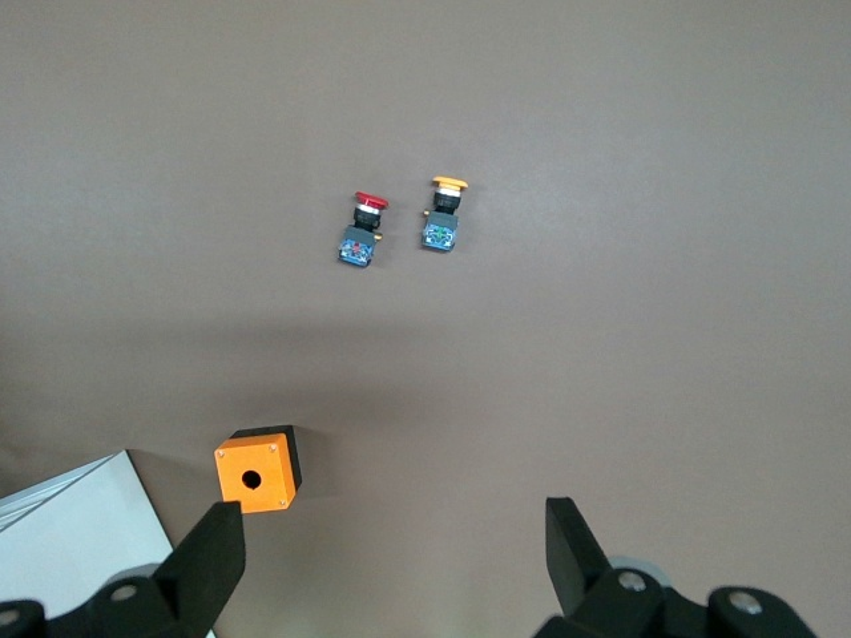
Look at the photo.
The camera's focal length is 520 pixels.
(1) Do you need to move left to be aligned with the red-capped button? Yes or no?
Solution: yes
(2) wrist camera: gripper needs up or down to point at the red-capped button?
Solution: up
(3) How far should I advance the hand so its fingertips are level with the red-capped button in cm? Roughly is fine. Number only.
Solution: 41
